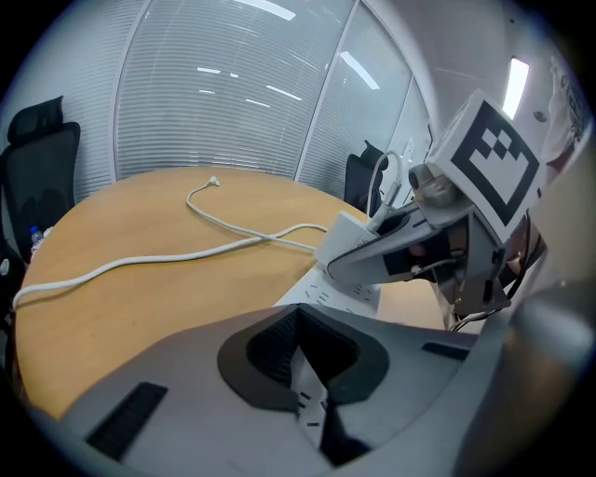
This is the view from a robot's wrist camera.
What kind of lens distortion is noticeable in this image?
Strong fisheye distortion with dark corners.
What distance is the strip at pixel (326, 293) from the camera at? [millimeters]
133 mm.
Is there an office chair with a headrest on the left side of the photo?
Yes, there is.
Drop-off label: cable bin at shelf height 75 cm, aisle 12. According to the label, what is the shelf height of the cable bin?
The shelf height of the cable bin is 75 cm.
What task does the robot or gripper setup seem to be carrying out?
It seems to be plugging a white charger into a power strip or unplugging it.
